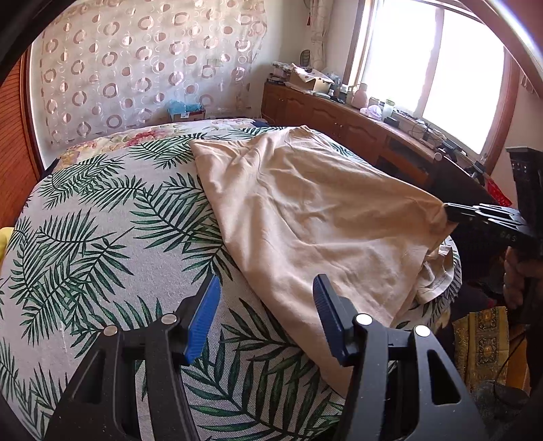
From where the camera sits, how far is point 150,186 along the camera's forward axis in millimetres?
235

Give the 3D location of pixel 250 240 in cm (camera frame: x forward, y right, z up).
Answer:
(18.9, -1.4, -1.0)

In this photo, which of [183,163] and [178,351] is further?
[183,163]

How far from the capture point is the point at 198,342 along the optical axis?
0.240 ft

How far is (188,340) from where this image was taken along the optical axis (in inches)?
2.67

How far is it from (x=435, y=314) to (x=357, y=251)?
0.416ft

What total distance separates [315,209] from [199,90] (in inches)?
78.14

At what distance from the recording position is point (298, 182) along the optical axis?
10.29 inches

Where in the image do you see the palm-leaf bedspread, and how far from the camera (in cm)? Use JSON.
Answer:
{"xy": [101, 237], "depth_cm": 16.7}

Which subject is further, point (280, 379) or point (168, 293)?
point (168, 293)

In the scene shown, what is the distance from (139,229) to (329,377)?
209 mm

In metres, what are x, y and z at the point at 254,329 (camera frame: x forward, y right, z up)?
(0.140, -0.009, -0.074)

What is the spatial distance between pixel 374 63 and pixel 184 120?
5.893 ft

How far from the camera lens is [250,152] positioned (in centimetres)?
29.3

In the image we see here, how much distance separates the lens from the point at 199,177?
0.843ft

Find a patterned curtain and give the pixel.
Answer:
[135,68]

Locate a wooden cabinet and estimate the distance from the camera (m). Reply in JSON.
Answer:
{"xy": [339, 115], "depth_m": 1.294}

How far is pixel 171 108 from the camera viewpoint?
4.983 ft

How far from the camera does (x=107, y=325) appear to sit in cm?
11.2

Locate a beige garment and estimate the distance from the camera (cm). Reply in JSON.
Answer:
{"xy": [305, 210], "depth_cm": 23.2}

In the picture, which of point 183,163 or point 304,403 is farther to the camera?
point 183,163
